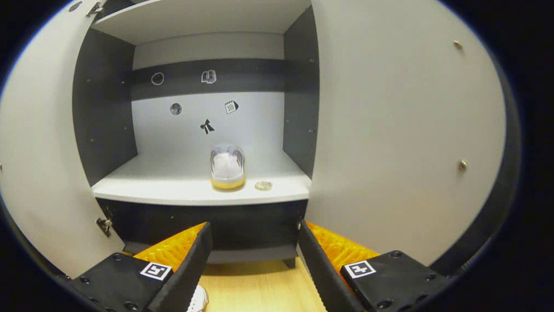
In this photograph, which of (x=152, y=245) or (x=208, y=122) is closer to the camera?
(x=152, y=245)

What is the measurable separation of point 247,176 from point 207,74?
367 mm

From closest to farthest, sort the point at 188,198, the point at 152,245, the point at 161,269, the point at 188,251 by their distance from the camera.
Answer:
the point at 161,269 → the point at 188,251 → the point at 188,198 → the point at 152,245

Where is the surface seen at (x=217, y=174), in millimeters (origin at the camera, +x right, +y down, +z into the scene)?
(-96, 34, 265)

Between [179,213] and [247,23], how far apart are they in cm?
67.4

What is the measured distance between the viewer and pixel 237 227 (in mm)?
432

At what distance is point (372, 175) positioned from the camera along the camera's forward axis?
0.572 ft

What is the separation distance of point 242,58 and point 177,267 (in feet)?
1.839

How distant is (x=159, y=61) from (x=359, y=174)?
608 millimetres

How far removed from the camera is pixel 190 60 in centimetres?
40.5

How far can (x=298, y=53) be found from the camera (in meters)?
0.353

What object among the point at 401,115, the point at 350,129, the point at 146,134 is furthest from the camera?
the point at 146,134

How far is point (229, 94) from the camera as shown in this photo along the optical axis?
18.80 inches

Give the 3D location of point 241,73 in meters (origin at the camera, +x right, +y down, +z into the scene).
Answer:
(-0.099, -0.284, 0.463)

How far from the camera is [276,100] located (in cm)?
52.0

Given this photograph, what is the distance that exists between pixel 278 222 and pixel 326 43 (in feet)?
1.609

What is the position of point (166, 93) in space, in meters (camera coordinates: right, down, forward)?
(-0.329, -0.217, 0.421)

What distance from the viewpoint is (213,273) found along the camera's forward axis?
0.353 m

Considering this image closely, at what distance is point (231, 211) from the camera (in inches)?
19.69

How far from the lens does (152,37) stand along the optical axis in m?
0.311

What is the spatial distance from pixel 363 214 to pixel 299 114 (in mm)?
297

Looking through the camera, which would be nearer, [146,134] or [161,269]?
[161,269]

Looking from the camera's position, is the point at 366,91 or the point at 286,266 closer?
the point at 366,91
